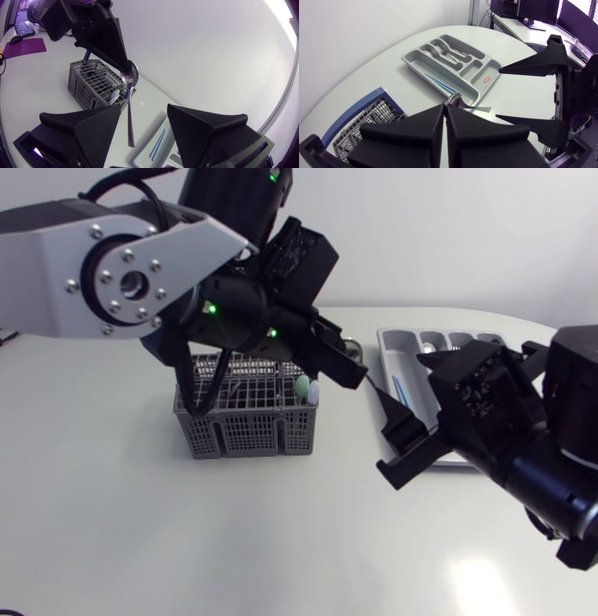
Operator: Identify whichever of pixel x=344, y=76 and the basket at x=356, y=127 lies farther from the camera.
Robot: Pixel x=344, y=76.
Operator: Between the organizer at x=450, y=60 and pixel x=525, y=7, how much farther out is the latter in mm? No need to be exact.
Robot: ~258 millimetres.
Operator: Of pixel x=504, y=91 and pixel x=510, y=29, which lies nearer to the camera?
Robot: Pixel x=504, y=91.
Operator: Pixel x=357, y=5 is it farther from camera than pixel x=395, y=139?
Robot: Yes.
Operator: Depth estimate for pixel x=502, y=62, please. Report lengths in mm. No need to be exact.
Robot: ~545 millimetres.
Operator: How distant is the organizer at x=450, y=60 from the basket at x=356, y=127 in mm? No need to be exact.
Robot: ~430 millimetres.
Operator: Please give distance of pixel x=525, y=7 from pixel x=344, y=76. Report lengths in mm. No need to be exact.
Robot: ~1470 millimetres.
